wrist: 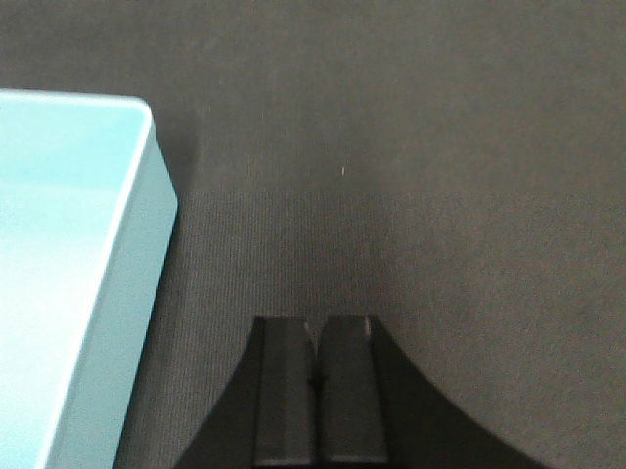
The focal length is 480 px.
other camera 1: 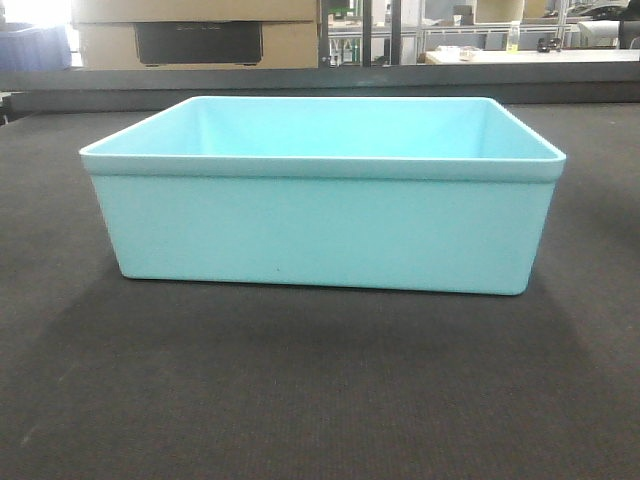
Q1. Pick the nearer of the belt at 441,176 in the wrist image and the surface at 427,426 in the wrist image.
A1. The surface at 427,426 in the wrist image.

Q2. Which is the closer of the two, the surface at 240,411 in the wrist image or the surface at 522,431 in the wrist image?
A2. The surface at 240,411 in the wrist image.

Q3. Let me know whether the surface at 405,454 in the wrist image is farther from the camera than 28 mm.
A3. Yep.

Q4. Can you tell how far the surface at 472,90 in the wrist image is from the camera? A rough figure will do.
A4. 411 mm.

